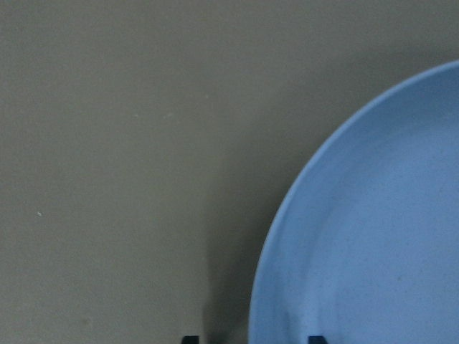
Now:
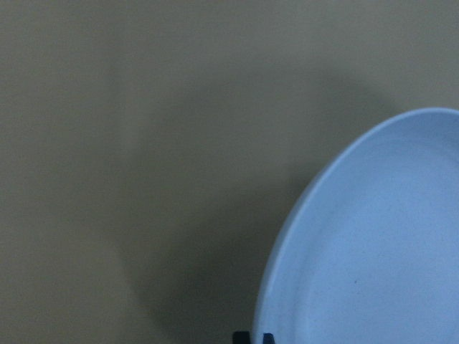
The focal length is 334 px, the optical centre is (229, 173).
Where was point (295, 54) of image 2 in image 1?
out of view
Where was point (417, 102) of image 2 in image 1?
out of view
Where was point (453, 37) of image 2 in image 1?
out of view
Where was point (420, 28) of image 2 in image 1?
out of view
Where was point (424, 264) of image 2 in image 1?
out of view
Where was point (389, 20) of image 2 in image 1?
out of view
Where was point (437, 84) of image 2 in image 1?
out of view
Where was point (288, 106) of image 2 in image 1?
out of view
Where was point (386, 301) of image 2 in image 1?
out of view
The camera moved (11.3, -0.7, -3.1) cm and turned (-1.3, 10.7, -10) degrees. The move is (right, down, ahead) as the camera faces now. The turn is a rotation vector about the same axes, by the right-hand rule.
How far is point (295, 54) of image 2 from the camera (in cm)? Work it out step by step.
In image 1: out of view, so can't triangulate
Depth by eye ≈ 22.1 cm
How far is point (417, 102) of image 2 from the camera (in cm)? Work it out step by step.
In image 1: out of view, so can't triangulate
Depth by eye ≈ 24.9 cm
